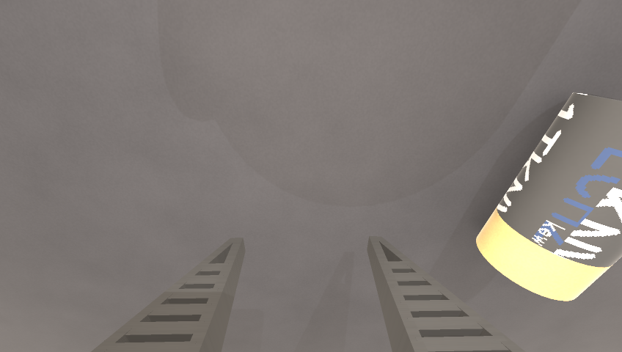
Prompt: How far apart, point to point, are the spot at (233, 24) and the battery at (563, 204) (millimeters)? Roughly is fine. Write numbers in words.
Response: one hundred ten millimetres

Prompt: Would you say the spot at (295, 272) sits under 230 millimetres away from the camera? True or false?
Response: true

Prompt: Let me know whether the spot at (29, 272) is farther from the camera than 50 millimetres. True or false?
Response: true

